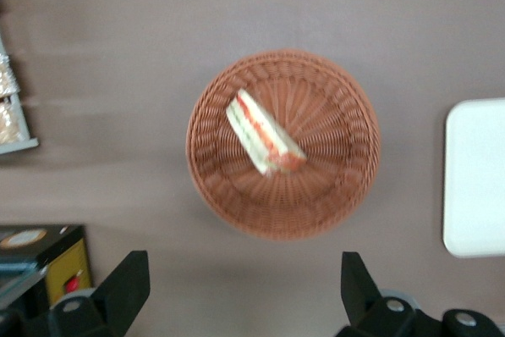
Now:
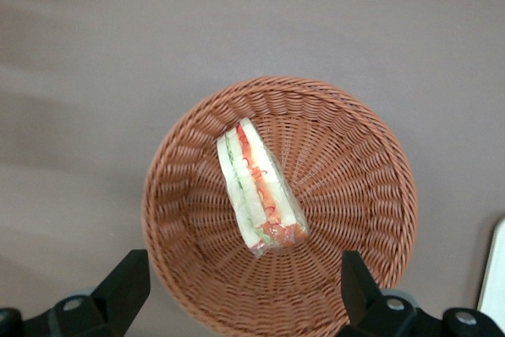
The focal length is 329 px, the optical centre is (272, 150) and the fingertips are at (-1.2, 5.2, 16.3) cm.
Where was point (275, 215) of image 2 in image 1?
[274, 149]
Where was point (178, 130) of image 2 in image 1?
[197, 110]
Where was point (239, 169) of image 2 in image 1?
[245, 126]
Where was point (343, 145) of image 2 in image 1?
[316, 89]
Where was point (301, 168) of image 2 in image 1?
[290, 113]
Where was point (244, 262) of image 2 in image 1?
[269, 189]
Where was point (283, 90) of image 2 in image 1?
[261, 62]
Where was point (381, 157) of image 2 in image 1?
[343, 91]
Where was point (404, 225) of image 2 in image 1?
[370, 135]
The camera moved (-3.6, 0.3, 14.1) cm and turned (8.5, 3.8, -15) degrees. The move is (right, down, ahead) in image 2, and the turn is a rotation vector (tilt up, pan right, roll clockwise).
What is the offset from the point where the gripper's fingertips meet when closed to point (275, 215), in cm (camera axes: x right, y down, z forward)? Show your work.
Match in image 1: (274, 149)
Lens distortion: small
With the camera's turn undone = (274, 149) rotated by (-8.5, -3.8, 15) degrees = (246, 195)
Shift in x = 246 − 275 = -29 px
Pixels from centre = 246 − 272 = -26 px
Depth = (focal length × move right − pixels from centre × move ahead) / shift = (329 × (-3.6) − (-26) × 14.1) / (-29) = (-1184.4 − (-366.6)) / (-29) = -817.8 / (-29) = 28.2 cm
Right of the camera = (x − centre x) × depth / focal length = (275 − 272) × 28.2 / 329 = 0.3 cm
Down from the camera = (y − centre y) × depth / focal length = (215 − 150) × 28.2 / 329 = 5.6 cm
Offset = (right, down, depth) − fingertips = (0.3, 5.6, 28.2) − (-1.2, 5.2, 16.3) = (1.5, 0.4, 11.9) cm
Would closing now pinch that exact spot? no
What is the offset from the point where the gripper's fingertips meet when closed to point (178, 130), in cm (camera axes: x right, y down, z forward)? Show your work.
Match in image 1: (197, 110)
Lens distortion: small
With the camera's turn undone = (197, 110) rotated by (-8.5, -3.8, 15) degrees = (182, 137)
Shift in y = 137 − 130 = 7 px, too small to triangulate
Estimated depth ≈ 34.5 cm
Right of the camera = (x − centre x) × depth / focal length = (178 − 272) × 34.5 / 329 = -9.9 cm
Down from the camera = (y − centre y) × depth / focal length = (130 − 150) × 34.5 / 329 = -2.1 cm
Offset = (right, down, depth) − fingertips = (-9.9, -2.1, 34.5) − (-1.2, 5.2, 16.3) = (-8.7, -7.3, 18.2) cm
Would closing now pinch that exact spot? no
